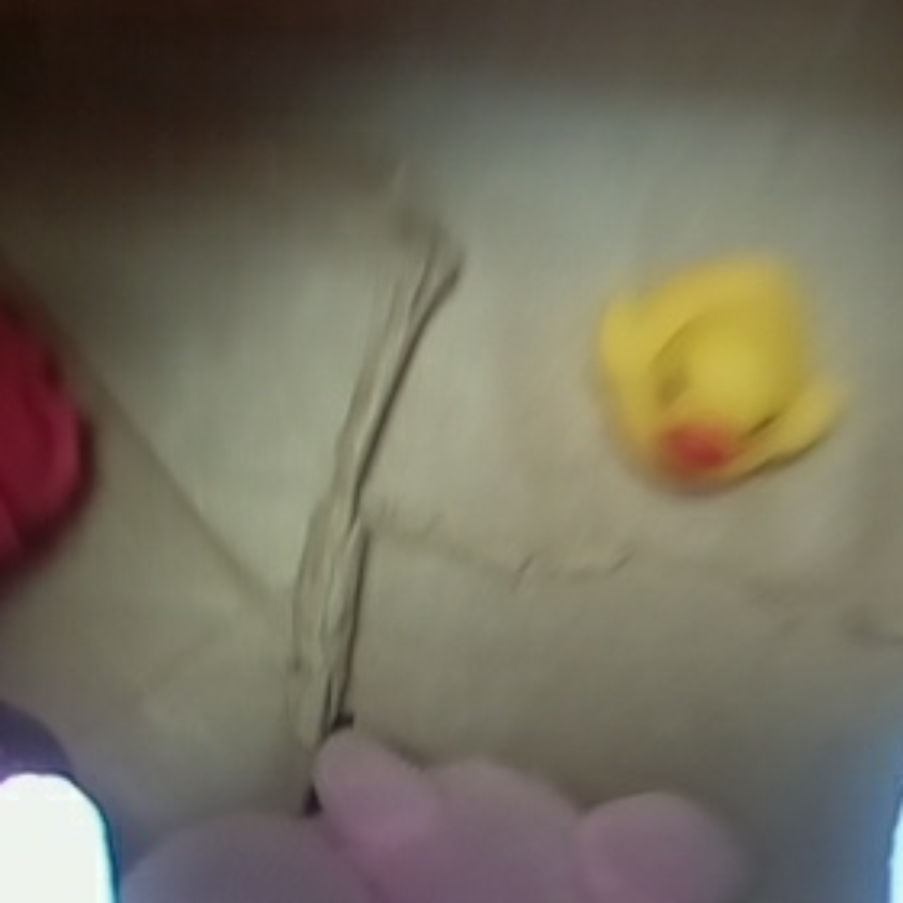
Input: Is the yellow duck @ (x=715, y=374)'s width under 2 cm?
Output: No.
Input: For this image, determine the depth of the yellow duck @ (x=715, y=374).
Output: Maybe 14.6 cm.
